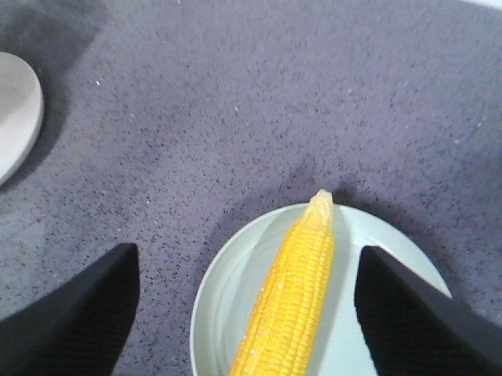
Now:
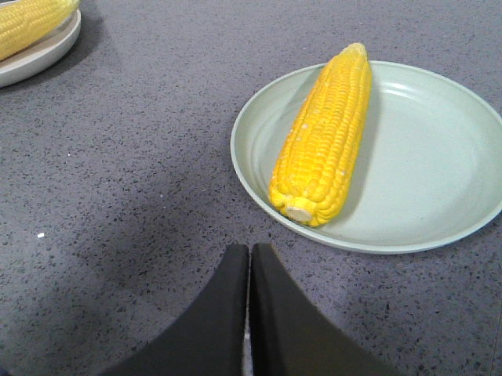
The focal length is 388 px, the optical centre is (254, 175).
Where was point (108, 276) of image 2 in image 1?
out of view
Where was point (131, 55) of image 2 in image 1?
[100, 145]
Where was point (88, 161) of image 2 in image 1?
hidden
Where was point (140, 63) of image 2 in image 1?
[109, 162]
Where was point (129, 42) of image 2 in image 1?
[97, 123]
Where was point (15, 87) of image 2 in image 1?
out of view
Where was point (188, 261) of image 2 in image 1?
out of view
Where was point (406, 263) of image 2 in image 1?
out of view
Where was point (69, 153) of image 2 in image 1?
hidden
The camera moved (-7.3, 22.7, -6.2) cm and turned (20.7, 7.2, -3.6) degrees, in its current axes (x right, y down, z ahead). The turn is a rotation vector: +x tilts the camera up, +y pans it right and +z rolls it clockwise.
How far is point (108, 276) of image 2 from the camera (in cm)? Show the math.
Match in image 1: out of view, so can't triangulate
Estimated depth ≈ 24.9 cm
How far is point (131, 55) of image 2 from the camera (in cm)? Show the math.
Match in image 1: (100, 145)
Lens distortion: small
Without the rotation = (100, 145) rotated by (-20.7, -7.2, 3.6) degrees = (31, 278)
Shift in y = 278 − 55 = 223 px
Pixels from centre = 278 − 175 = 103 px
Depth = (focal length × move down − pixels from centre × move ahead) ÷ shift = (388 × 22.7 − 103 × (-6.2)) ÷ 223 = (8807.6 − (-638.6)) ÷ 223 = 9446.2 ÷ 223 = 42.4 cm
